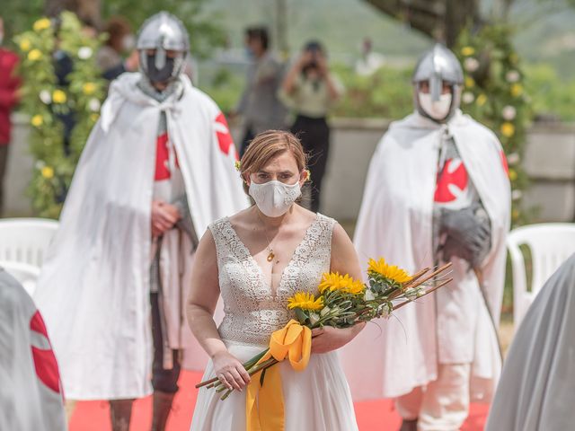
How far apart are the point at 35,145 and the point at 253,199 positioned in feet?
31.6

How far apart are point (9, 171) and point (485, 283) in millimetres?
13081

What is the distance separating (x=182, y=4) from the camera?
27.6m

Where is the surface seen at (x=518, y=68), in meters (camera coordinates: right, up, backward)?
(1.71, 1.08, -16.89)

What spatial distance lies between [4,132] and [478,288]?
30.2ft

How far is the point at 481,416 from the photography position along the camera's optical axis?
11929mm

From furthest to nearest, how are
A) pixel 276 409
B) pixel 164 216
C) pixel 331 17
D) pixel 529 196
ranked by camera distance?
pixel 331 17 > pixel 529 196 > pixel 164 216 > pixel 276 409

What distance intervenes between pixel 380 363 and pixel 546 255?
2770mm

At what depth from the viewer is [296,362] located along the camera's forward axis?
7.20 m

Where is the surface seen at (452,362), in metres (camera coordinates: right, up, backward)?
(0.79, -0.70, -10.95)

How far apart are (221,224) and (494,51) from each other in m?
9.07

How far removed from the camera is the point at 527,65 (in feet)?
143

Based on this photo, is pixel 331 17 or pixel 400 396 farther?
pixel 331 17

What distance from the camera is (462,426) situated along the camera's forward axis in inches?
452

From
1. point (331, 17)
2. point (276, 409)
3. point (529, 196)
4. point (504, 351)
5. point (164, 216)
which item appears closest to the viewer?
point (276, 409)

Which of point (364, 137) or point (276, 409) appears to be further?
point (364, 137)

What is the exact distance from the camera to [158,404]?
423 inches

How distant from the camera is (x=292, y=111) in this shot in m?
22.8

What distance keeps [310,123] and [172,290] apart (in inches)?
404

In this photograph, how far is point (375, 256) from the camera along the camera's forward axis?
11160mm

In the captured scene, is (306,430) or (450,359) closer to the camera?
(306,430)

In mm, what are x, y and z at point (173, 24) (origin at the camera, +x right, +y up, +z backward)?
(-539, 906, -10863)

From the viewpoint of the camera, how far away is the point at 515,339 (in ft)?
25.7
